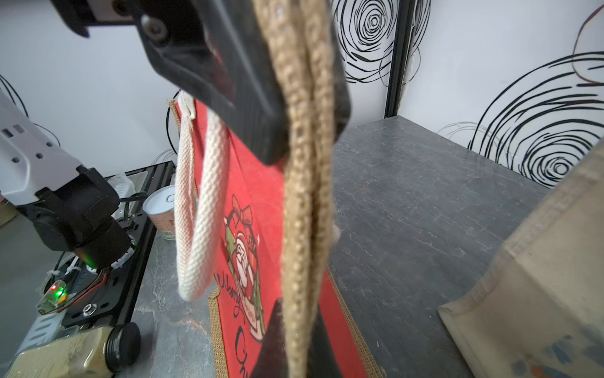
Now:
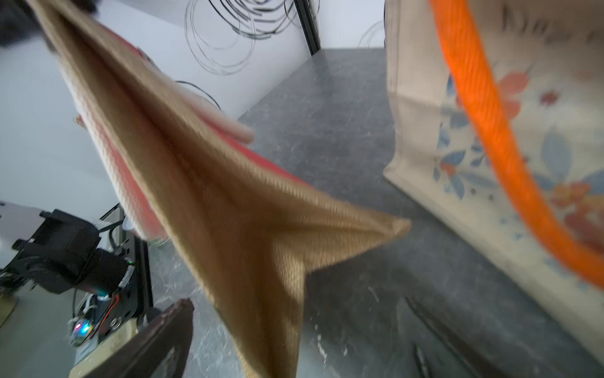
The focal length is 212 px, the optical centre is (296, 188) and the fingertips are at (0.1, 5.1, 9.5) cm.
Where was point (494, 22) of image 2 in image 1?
out of view
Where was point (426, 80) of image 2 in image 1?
[576, 281]
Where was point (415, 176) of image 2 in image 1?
[483, 345]
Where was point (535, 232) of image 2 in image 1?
out of view
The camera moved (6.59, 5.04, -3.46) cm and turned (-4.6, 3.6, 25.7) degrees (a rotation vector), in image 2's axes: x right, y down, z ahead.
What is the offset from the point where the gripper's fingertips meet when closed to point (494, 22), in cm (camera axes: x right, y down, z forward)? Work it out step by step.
In image 1: out of view, so can't triangulate
Depth ≈ 12.9 cm
Right of the camera ≈ 12.1 cm
Down from the camera ≈ -9.4 cm
Offset = (right, down, depth) - fingertips = (12.1, -9.4, 12.9) - (0.1, 5.1, 9.5) = (12.0, -14.5, 3.4) cm
Would the fingertips close on that exact spot? no
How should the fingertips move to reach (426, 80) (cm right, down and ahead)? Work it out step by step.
In image 1: (576, 281)
Lens distortion: small
Corrected for the turn = (576, 281) rotated by (4.6, -3.6, -25.7) degrees = (548, 140)
Disparity in x = 548 - 426 = 122 px
Pixels from centre = 548 - 296 = 252 px
Depth = (focal length * move right - pixels from centre * move ahead) / disparity = (212 * 6.59 - 252 * (-3.46)) / 122 = (1397.08 - (-871.92)) / 122 = 2269 / 122 = 18.6 cm
Right of the camera ≈ 11.5 cm
Down from the camera ≈ -8.8 cm
Offset = (right, down, depth) - fingertips = (11.5, -8.8, 18.6) - (0.1, 5.1, 9.5) = (11.4, -13.9, 9.1) cm
Would the fingertips close on that exact spot? no
